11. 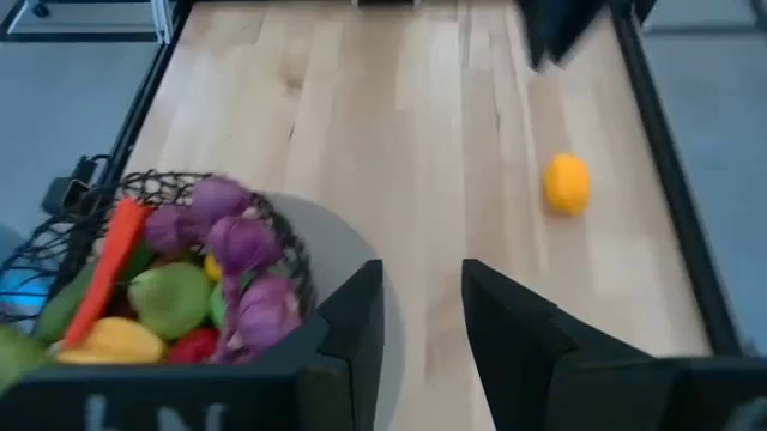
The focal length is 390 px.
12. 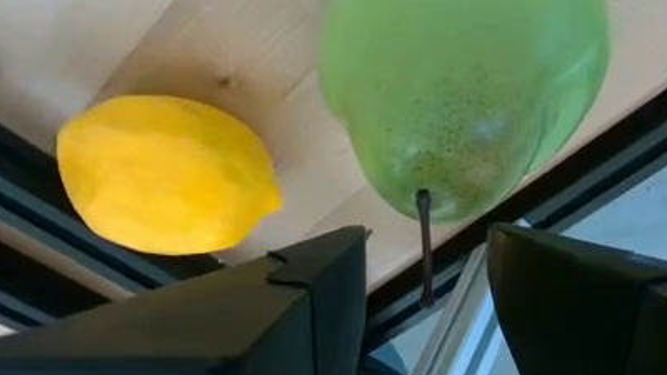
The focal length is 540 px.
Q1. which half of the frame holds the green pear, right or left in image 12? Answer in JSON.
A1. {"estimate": "right"}

